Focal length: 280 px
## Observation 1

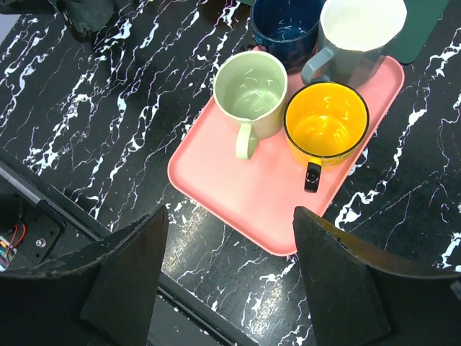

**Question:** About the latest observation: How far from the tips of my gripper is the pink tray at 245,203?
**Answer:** 239 mm

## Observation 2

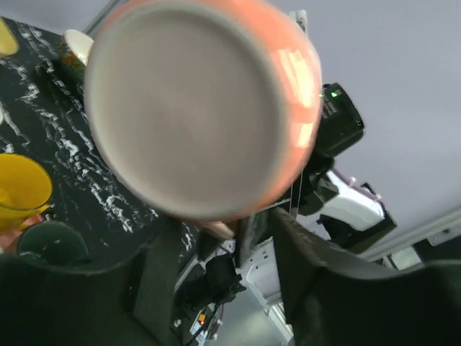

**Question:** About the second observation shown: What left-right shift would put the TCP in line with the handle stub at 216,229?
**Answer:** 6 mm left

